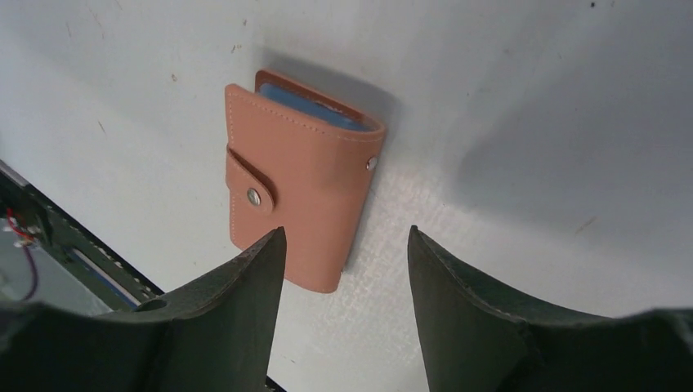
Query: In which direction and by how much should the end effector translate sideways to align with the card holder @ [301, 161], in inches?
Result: That's 0.8 in to the left.
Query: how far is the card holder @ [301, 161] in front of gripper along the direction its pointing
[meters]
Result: The card holder @ [301, 161]: 0.032 m.
